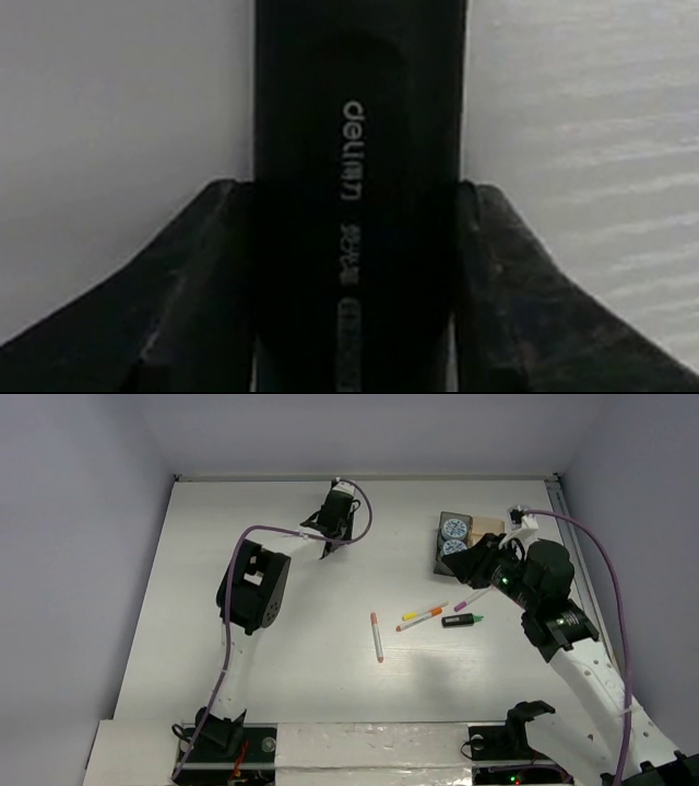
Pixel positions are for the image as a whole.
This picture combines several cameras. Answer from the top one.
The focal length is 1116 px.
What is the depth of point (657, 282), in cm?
15.1
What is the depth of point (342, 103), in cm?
13.9
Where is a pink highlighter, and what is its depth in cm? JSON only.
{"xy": [359, 41], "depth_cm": 13.8}
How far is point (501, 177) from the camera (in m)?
0.15
